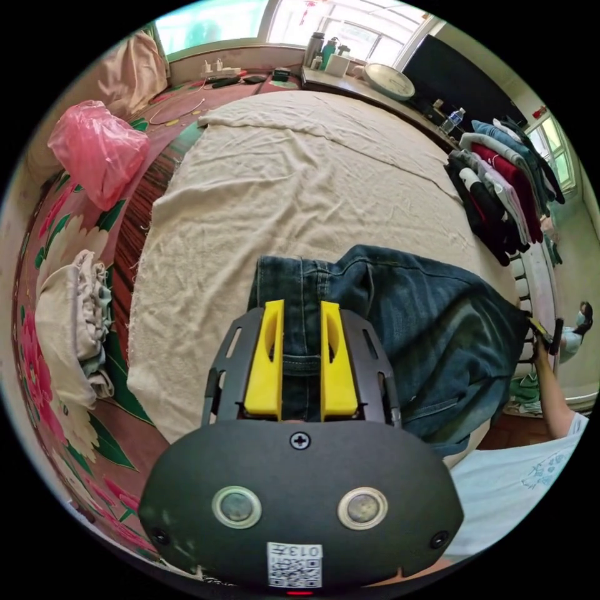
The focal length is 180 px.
**Question:** Based on this photo, what's the distance between pixel (440, 374) and pixel (276, 170) in inches? Spell it out.
**Answer:** seventeen inches

**Question:** Does pixel (185, 216) or pixel (276, 170) sit farther from the camera?
**Answer:** pixel (276, 170)

**Question:** Compute the depth of pixel (435, 175) in camera coordinates. (in inches) Spell it out.
**Answer:** fifteen inches

**Question:** Estimate the distance that separates pixel (299, 225) and pixel (185, 216). (in inches) Spell it out.
**Answer:** six inches

**Question:** In this picture, how far from the camera is pixel (272, 194) in inches? Spell it out.
**Answer:** nine inches

**Question:** How far away does pixel (305, 162) sit from the point where this was shot in inches? Spell it out.
**Answer:** ten inches

**Question:** What depth would a depth sensor at the camera report for pixel (299, 225) in inches? Spell it out.
**Answer:** nine inches

